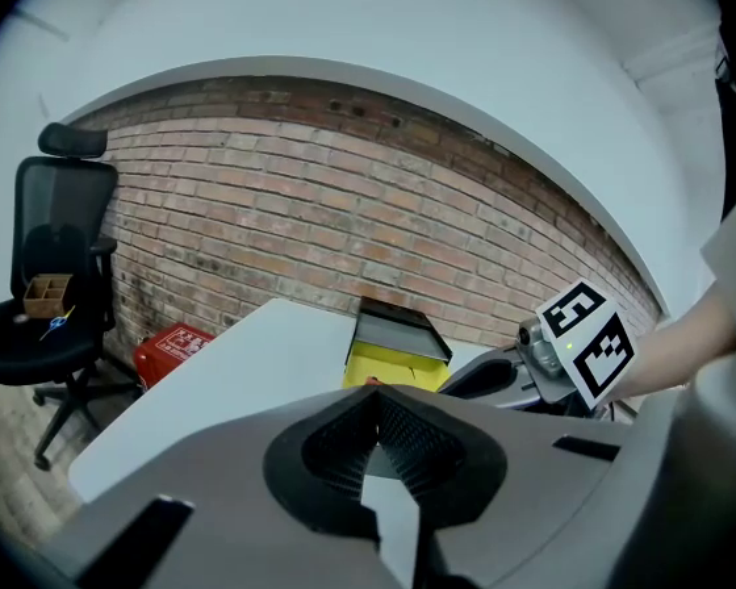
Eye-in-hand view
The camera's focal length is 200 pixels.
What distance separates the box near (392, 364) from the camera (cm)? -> 40.2
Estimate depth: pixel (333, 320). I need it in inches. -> 22.5
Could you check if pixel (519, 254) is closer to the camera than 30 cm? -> no
